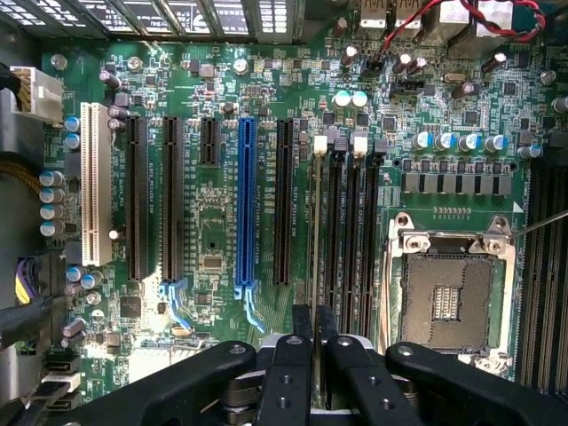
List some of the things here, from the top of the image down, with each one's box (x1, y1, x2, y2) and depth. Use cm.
green computer motherboard: [43, 29, 560, 402]; 19.1 cm
white cable connector: [10, 66, 64, 125]; 17.1 cm
white cable connector: [42, 372, 81, 393]; 19.5 cm

